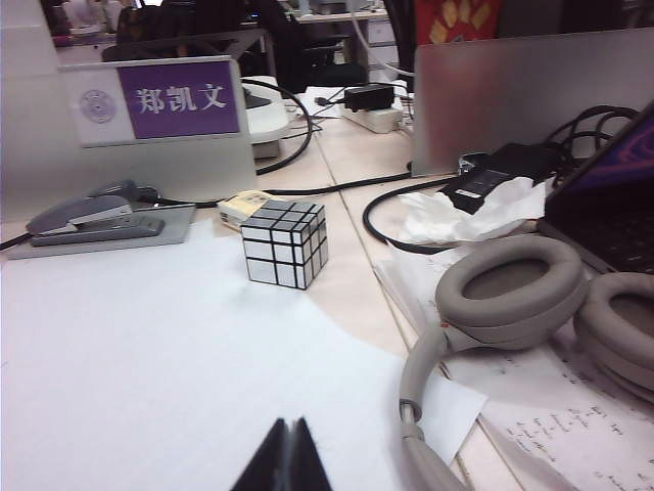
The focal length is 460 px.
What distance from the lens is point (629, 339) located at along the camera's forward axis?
0.863 ft

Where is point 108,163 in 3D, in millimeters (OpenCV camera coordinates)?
(-263, -95, 549)

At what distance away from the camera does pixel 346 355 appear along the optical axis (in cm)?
33.1

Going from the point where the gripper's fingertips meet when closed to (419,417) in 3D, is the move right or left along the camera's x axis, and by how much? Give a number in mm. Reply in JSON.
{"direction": "right", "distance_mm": 59}

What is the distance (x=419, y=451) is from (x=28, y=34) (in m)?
0.670

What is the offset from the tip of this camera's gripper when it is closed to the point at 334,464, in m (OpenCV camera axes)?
(0.010, 0.084, 0.161)

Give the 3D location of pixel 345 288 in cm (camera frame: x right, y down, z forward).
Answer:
(1.1, 3.9, 40.3)

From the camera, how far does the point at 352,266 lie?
435 mm

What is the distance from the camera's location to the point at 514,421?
272 mm

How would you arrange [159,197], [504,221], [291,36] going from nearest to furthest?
[504,221] < [159,197] < [291,36]

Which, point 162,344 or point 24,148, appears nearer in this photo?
point 162,344

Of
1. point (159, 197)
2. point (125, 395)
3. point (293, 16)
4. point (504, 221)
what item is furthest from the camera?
point (293, 16)

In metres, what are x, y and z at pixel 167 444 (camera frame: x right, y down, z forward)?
(-0.098, 0.118, 0.275)

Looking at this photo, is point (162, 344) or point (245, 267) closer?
point (162, 344)

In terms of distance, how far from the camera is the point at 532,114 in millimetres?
591

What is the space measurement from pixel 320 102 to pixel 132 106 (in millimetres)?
548

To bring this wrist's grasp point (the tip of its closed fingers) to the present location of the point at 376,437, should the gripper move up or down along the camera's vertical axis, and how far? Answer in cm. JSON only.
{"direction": "down", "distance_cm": 7.5}

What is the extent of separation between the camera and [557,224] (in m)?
0.421

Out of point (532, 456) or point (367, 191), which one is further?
point (367, 191)

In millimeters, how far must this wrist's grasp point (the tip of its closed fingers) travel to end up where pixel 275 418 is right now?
204

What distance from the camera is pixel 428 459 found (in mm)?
230

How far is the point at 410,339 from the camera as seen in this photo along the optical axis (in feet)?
1.126

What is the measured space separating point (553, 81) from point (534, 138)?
0.073m

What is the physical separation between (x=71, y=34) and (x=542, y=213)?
12.767 feet

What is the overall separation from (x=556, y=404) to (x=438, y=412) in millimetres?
71

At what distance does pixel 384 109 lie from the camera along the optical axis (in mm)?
826
